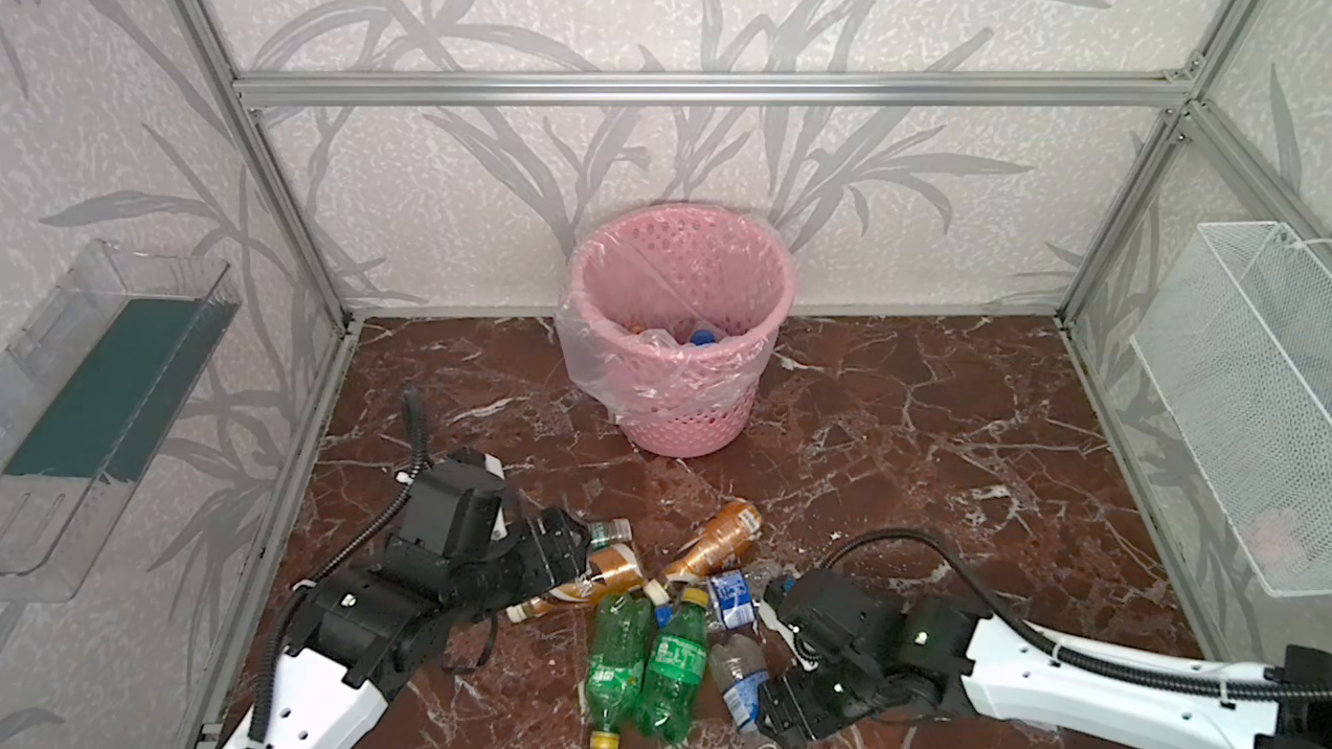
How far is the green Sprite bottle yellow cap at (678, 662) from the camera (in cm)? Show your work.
Opposite edges: (663, 739), (692, 584)
Actual size ≈ 16.6 cm
Size in the image = √((692 - 663)² + (739 - 584)²) = 158 px
Focal length ≈ 770 px
Depth = focal length · actual size / size in the image = 770 · 16.6 / 158 = 80.9 cm
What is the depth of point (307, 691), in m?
0.472
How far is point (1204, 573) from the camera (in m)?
0.981
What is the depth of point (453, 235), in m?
1.173
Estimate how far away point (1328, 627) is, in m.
0.801
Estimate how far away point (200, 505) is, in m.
0.935
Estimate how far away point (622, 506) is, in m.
1.017
